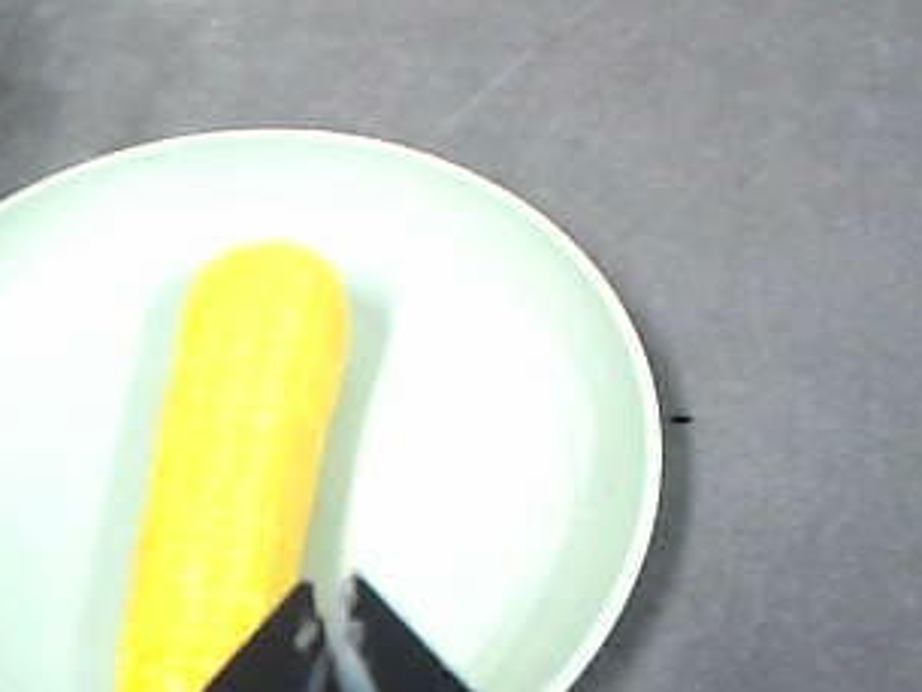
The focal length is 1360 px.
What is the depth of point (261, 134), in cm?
37.4
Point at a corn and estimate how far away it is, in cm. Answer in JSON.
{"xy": [264, 318], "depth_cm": 31.3}
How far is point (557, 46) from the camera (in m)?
0.425
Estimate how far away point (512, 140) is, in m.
0.402
